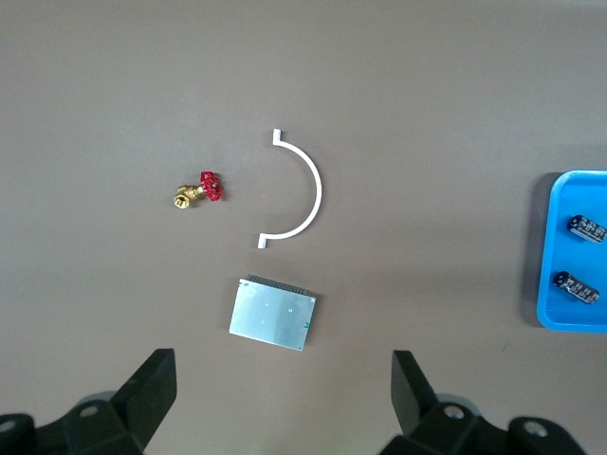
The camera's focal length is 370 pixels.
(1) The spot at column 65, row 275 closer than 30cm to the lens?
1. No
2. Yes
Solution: 1.
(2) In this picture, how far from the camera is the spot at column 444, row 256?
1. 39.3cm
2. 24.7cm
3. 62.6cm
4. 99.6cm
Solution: 3.
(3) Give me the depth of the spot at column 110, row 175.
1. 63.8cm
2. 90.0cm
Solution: 1.
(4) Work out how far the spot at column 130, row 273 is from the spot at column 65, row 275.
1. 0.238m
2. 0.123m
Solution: 2.
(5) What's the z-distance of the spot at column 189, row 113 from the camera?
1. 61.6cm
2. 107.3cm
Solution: 1.
